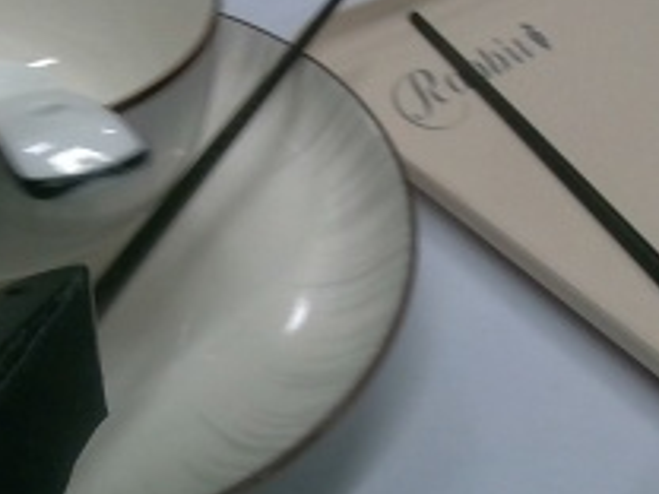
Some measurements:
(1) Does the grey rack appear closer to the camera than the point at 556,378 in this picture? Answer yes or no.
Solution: No grey rack in this image
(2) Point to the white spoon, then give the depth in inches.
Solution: 45,134, 4 inches
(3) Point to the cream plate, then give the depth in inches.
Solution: 280,302, 7 inches
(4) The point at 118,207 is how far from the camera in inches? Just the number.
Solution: 6
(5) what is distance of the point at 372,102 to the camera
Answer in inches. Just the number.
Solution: 10
